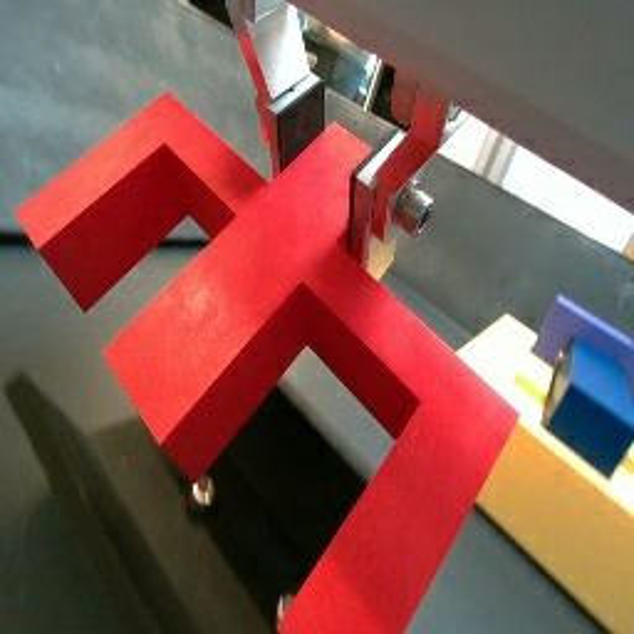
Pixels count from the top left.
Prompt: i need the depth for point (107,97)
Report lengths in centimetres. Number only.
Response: 31.4

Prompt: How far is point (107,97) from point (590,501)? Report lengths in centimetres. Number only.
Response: 39.8

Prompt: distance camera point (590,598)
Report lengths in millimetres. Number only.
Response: 214

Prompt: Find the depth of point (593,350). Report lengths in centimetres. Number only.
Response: 31.4

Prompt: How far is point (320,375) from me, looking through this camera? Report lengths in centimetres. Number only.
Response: 29.2

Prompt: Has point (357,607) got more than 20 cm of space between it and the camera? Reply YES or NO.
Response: NO

